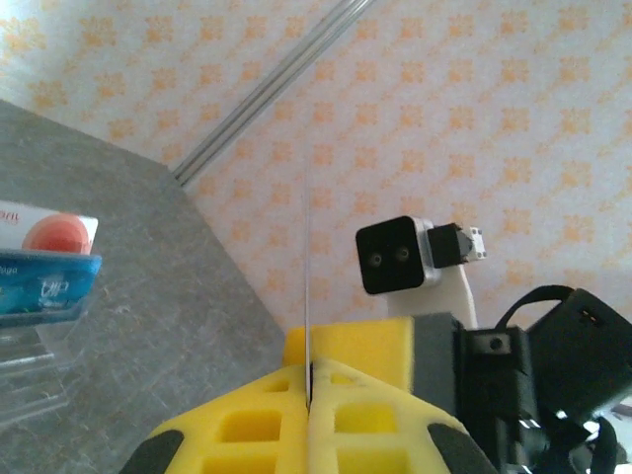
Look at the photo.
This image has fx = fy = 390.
Q: What's the depth of the spot at pixel 219,267 in this frame in centimetres? Tell me briefly.
A: Its depth is about 73.3 cm.
Q: What's the depth of the spot at pixel 285,116 in this frame in centimetres? Tell me briefly.
A: Its depth is about 86.1 cm.
Q: What's the depth of the spot at pixel 516,444 in this frame in centimetres? Tell me briefly.
A: Its depth is about 15.6 cm.
Q: What's the depth of the spot at pixel 253,214 in this frame in centimetres? Tell me briefly.
A: Its depth is about 86.4 cm.
Q: What's the depth of the spot at pixel 393,357 in this frame in centimetres? Tell me briefly.
A: Its depth is about 13.6 cm.
Q: What's the depth of the spot at pixel 385,357 in this frame in centimetres? Tell me briefly.
A: Its depth is about 13.6 cm.
Q: Checking: how far is the spot at pixel 86,441 from my camera right now in centimetres? Tell me briefly.
A: Looks like 31.1 cm.
Q: Estimate how far the spot at pixel 285,116 lies from the spot at pixel 385,357 in the physical scene. Answer in centimetres. Tell me briefly.
A: Looks like 79.4 cm.
